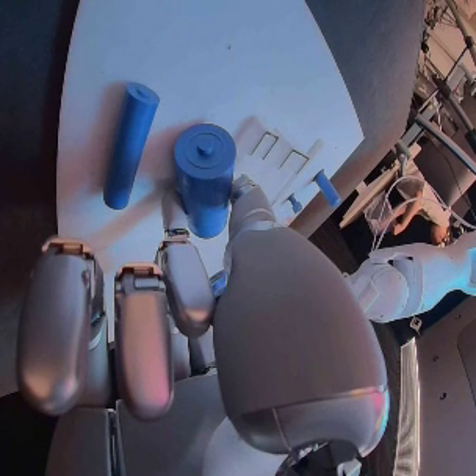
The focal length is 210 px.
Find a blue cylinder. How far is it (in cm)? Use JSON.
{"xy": [138, 108], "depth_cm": 6.9}
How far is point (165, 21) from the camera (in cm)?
6.1
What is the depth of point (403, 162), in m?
0.984
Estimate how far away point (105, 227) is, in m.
0.125
